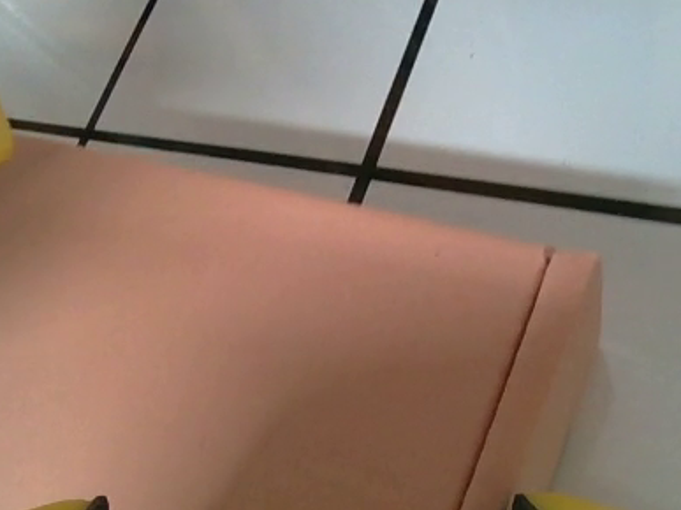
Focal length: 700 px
From where this photo was taken, how far away is point <285, 220>? Tell me briefly. Around 4.9 inches.
Estimate the true distance between point <507, 229> and the box @ <226, 377>. Tell me briefly. Straight line: 2.8 inches.
When you look at this picture and think about how far things are from the camera, which would you say is nearer, the box @ <226, 377> or point <511, 213>? Answer in a sentence. It looks like the box @ <226, 377> is nearer.
Estimate how far point <388, 51> lies from point <511, 213> in the physical scene. Tell me briefly. Around 2.4 inches, point to point.
What is the depth value of point <388, 51>? Tell me briefly. 7.3 inches.
